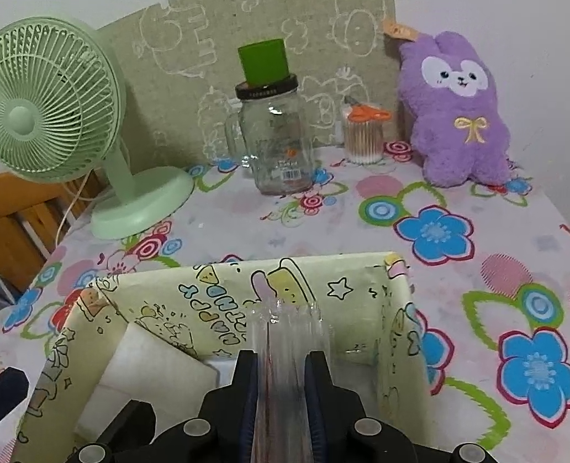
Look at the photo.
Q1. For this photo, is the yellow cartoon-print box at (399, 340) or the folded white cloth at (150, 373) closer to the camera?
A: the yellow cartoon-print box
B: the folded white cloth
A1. A

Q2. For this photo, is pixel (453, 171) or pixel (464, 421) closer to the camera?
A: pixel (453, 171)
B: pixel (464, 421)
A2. B

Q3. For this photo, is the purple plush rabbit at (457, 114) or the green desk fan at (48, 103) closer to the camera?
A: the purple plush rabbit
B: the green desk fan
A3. B

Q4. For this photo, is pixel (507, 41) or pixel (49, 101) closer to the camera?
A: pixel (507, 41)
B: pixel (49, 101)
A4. B

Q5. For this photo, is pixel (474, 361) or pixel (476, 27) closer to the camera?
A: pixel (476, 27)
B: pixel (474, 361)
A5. B

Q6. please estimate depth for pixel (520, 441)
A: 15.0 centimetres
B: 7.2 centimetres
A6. A

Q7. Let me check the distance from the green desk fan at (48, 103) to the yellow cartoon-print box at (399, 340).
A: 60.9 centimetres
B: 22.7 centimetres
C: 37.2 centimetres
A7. C

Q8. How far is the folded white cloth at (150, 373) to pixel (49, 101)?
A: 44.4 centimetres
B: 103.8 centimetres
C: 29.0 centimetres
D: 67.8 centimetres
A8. C

